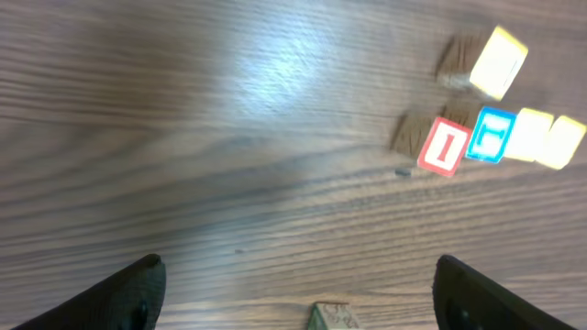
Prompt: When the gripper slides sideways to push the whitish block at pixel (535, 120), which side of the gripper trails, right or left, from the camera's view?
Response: left

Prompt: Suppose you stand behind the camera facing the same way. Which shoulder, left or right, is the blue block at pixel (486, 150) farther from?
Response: left

